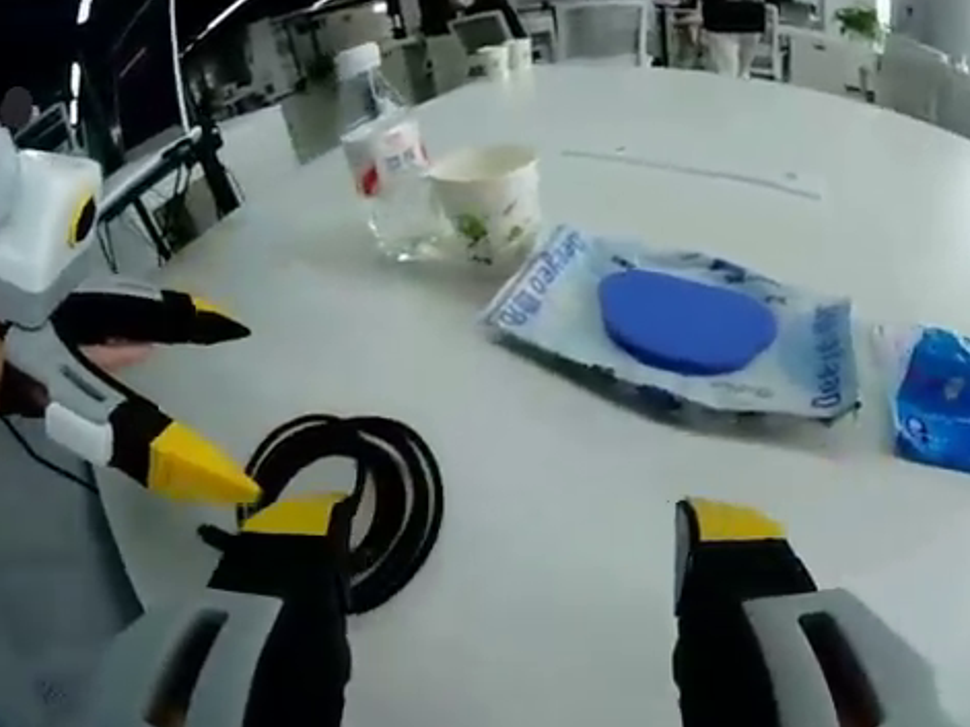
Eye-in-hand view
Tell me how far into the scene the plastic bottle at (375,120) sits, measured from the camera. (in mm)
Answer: Somewhere near 278 mm.
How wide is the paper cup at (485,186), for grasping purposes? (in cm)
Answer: Somewhere near 6.1 cm.
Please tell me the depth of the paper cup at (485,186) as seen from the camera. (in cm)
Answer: Somewhere near 25.8 cm.
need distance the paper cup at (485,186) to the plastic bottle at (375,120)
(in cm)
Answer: Roughly 10.2 cm in a straight line.
